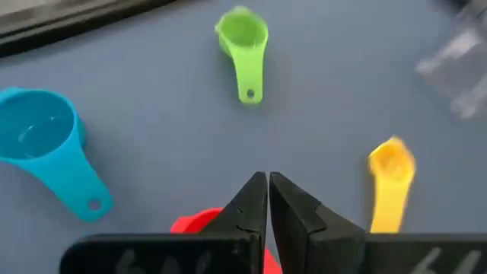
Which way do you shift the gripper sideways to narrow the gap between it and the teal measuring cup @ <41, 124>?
left
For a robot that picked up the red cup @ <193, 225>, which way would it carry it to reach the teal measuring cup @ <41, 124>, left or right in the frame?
left
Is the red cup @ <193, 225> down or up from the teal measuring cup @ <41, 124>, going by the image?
down
